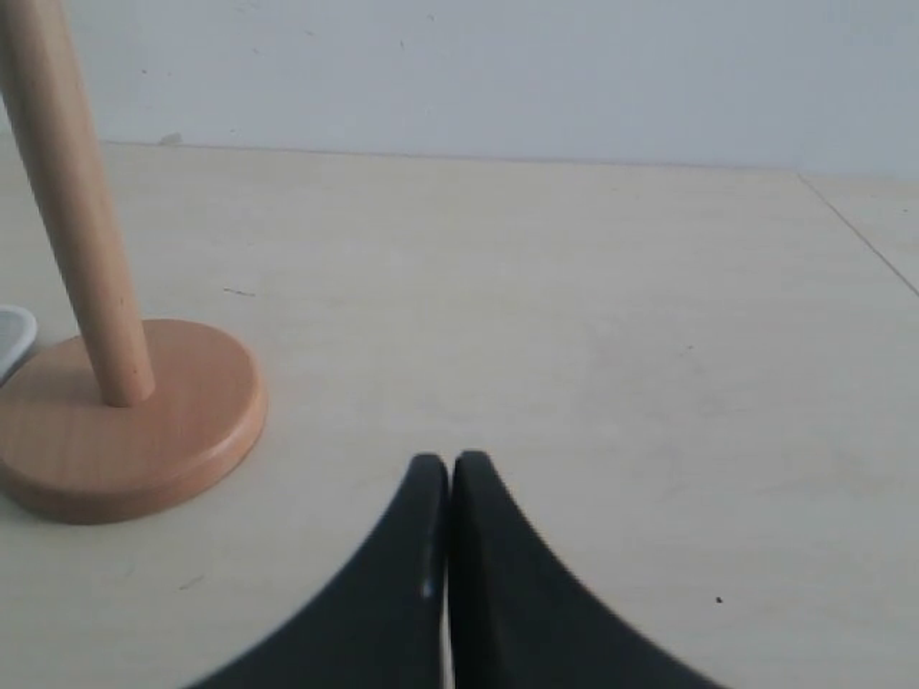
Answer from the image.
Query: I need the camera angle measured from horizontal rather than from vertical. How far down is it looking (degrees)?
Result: 37
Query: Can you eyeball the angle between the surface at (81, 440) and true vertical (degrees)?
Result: 89
